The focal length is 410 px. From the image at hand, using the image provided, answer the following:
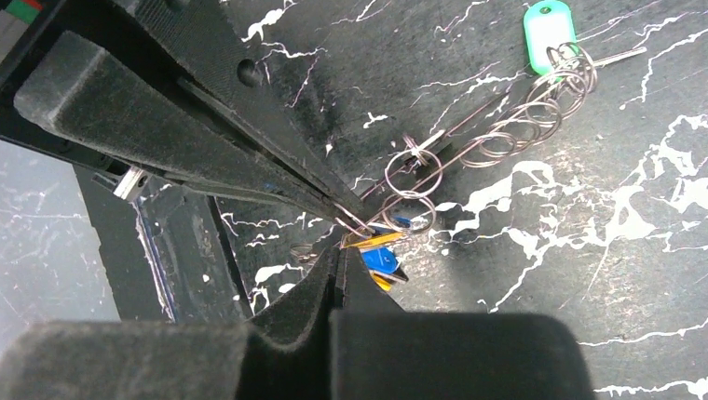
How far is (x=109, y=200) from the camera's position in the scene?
33.1 centimetres

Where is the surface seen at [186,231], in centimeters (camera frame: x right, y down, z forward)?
(-12.8, 2.4, 31.0)

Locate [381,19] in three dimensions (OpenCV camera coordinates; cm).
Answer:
(1.7, -11.0, 24.6)

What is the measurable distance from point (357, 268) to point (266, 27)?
0.217 m

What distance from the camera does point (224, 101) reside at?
4.92 inches

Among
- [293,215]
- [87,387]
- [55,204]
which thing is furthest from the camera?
[55,204]

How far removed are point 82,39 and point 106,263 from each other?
301 millimetres

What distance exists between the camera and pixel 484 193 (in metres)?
0.230

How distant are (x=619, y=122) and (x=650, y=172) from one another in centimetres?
3.0

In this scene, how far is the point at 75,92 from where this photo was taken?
8.8 cm

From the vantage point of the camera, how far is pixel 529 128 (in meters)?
0.219

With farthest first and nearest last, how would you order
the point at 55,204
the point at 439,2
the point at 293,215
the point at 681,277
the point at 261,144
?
the point at 55,204
the point at 293,215
the point at 439,2
the point at 681,277
the point at 261,144

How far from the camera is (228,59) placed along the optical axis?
0.395ft

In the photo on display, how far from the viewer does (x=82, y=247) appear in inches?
13.63

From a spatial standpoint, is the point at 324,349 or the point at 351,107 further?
the point at 351,107

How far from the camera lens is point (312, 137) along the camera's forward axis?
0.266 meters

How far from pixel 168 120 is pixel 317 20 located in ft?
0.582

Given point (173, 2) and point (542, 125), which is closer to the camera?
point (173, 2)

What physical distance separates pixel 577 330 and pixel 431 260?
0.087 m

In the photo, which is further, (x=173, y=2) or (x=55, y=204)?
(x=55, y=204)

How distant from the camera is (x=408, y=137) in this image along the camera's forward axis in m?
0.241

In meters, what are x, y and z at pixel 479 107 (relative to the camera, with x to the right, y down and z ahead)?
(0.071, -0.052, 0.228)

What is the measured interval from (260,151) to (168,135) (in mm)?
34
